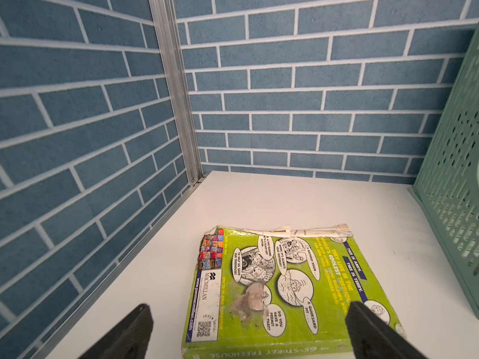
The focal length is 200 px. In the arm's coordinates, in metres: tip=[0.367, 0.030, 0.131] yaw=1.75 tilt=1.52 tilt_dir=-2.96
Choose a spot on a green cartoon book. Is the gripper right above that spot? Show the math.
Green cartoon book: at (280, 285)
Going straight down, the gripper lands: below the picture
Error right in the picture ~ 0.029 m
Error up in the picture ~ 0.079 m
Picture right, in the arm's axes = (cos(yaw), sin(yaw)) = (cos(1.75), sin(1.75)) = (-0.178, 0.984)
Picture up, in the arm's axes = (-sin(yaw), cos(yaw)) = (-0.984, -0.178)
Move = error right * picture right + error up * picture up = 0.029 * (-0.178, 0.984) + 0.079 * (-0.984, -0.178) = (-0.083, 0.014) m
Target = tip + move = (0.367, 0.030) + (-0.083, 0.014) = (0.284, 0.044) m
Distance to move = sqrt((-0.083)**2 + 0.014**2) = 0.084 m
Lined up (within 0.02 m)? 0.084 >= 0.02, so no
